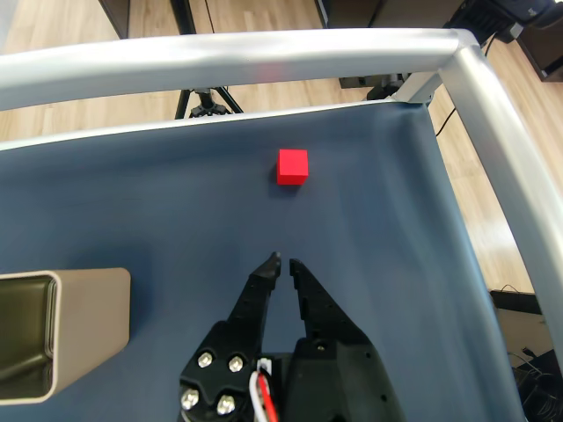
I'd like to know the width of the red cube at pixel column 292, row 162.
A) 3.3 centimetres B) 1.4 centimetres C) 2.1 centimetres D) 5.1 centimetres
A)

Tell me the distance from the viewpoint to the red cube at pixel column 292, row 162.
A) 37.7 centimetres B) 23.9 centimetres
B)

